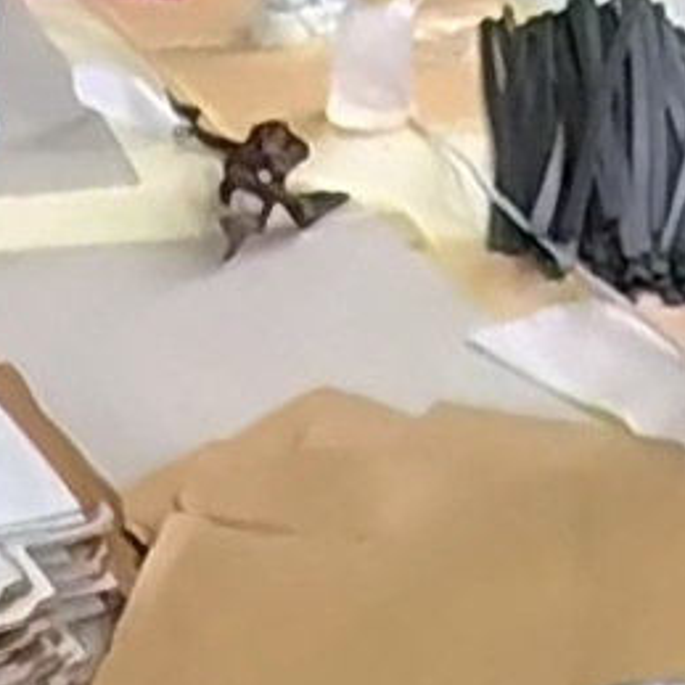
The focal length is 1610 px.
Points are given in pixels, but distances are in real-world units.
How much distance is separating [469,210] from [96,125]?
29.7 cm

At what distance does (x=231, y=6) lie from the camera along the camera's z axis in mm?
1499

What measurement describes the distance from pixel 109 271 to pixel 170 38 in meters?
0.481

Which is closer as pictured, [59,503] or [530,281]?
[59,503]

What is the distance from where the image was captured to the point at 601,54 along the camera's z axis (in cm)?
133.9

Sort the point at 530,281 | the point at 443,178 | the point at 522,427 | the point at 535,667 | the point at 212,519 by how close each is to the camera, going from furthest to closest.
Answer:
1. the point at 443,178
2. the point at 530,281
3. the point at 522,427
4. the point at 212,519
5. the point at 535,667

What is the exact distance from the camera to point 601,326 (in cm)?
99.9

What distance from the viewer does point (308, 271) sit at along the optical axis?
3.479ft

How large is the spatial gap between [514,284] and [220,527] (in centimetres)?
35.8

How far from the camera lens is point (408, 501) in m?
0.782

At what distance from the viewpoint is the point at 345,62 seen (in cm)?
124.6

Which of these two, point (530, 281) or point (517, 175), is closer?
point (530, 281)

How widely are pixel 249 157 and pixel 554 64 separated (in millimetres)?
336

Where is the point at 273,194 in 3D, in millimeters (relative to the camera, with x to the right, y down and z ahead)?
(-48, -102, 1115)

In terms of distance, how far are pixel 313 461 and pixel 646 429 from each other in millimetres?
194

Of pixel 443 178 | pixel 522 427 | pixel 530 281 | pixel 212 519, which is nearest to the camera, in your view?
pixel 212 519

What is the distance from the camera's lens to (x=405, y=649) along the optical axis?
68.1 centimetres

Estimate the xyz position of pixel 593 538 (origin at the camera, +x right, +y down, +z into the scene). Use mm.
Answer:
(116, 91, 755)

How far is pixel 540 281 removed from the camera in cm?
105.4

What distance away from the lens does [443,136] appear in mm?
1245

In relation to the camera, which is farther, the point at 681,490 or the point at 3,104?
the point at 3,104

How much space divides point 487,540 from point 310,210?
41.8cm

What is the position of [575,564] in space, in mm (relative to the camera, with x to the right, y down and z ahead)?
(104, 100, 733)
